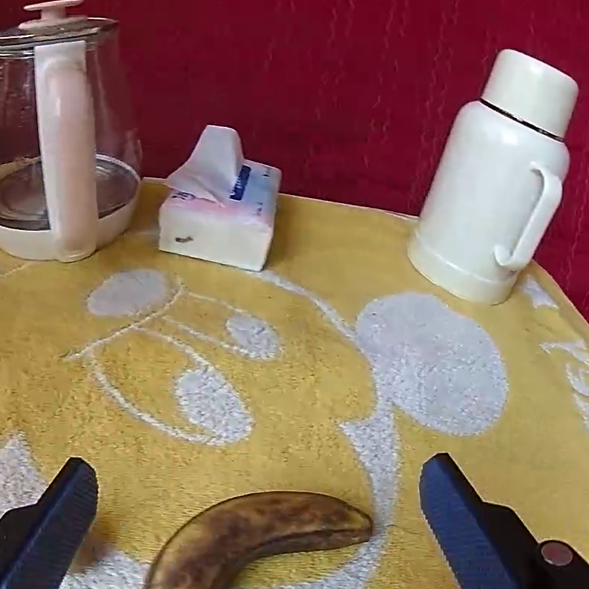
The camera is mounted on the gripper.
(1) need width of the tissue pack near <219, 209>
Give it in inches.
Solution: 3.6 inches
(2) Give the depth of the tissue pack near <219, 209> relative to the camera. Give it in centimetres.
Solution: 35.2 centimetres
